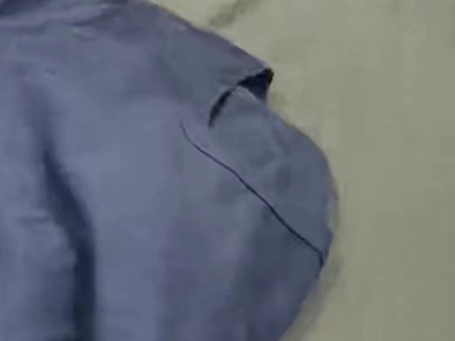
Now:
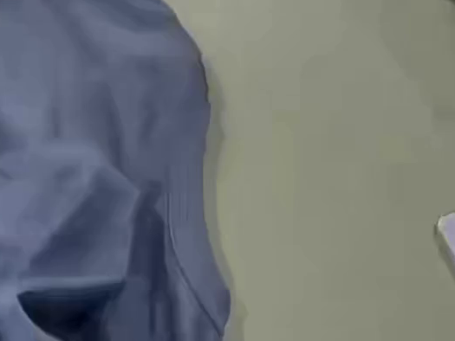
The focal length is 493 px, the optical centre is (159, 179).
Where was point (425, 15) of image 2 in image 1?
out of view
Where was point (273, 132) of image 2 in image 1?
out of view
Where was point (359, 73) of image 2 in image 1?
out of view
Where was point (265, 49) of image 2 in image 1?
[447, 154]
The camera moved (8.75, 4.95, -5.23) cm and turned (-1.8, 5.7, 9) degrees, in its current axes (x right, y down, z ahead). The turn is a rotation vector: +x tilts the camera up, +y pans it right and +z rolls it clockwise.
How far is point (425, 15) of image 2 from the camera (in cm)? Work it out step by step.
Match in image 1: out of view, so can't triangulate
Depth: about 52.6 cm
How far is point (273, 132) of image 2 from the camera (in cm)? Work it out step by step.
Match in image 1: out of view, so can't triangulate
Depth: about 31.5 cm
